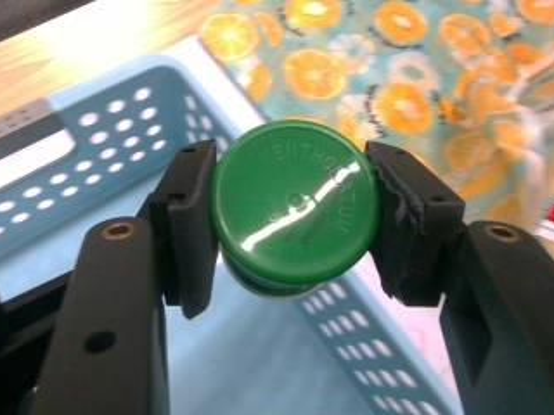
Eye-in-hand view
So how far away from us is the spot at pixel (90, 42) in this picture? Reply in plain English.
Answer: The spot at pixel (90, 42) is at a depth of 31.0 cm.
Tell me the distance from the viewpoint to the spot at pixel (279, 383). Reply in plain English.
Answer: Seen from the camera, the spot at pixel (279, 383) lies at a depth of 21.0 cm.
From the green-capped jar at pixel (295, 215), how far is the spot at pixel (90, 42)? Reply in plain English.
Answer: The distance separating the green-capped jar at pixel (295, 215) and the spot at pixel (90, 42) is roughly 31.4 cm.
In terms of distance to the camera, which is greater: the spot at pixel (532, 116) or the green-capped jar at pixel (295, 215)? Reply in plain English.
Answer: Comparing the spot at pixel (532, 116) with the green-capped jar at pixel (295, 215), the object at greater depth is the spot at pixel (532, 116).
For the spot at pixel (196, 261) and the spot at pixel (236, 101), whose distance to the camera is larger? Reply in plain English.
Answer: Between the spot at pixel (196, 261) and the spot at pixel (236, 101), the greater distance from the camera belongs to the spot at pixel (236, 101).
From this vantage point, how far off is the spot at pixel (291, 325)? Reply in plain English.
Answer: The z-distance from the camera to the spot at pixel (291, 325) is 22.3 cm.
Need depth of the spot at pixel (9, 313) from the camera. Reply in plain English.
Answer: The distance between the lens and the spot at pixel (9, 313) is 6.3 cm.
